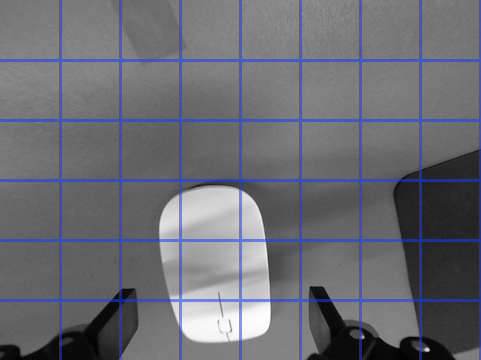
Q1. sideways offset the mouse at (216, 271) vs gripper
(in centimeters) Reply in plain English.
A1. Close to 0.5 cm left.

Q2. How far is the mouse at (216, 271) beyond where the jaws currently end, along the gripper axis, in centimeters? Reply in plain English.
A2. Around 0.8 cm to go.

